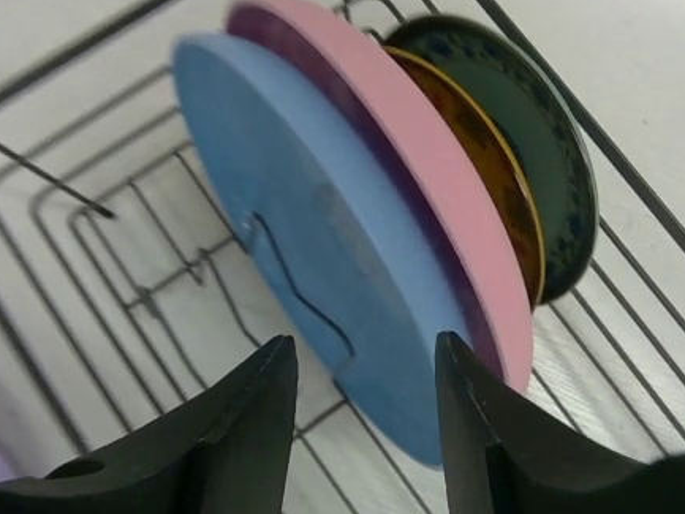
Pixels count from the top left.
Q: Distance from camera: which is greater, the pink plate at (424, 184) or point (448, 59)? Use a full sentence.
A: Between the pink plate at (424, 184) and point (448, 59), the one lying at greater depth is point (448, 59).
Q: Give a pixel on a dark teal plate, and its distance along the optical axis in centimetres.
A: (527, 119), 23.9 centimetres
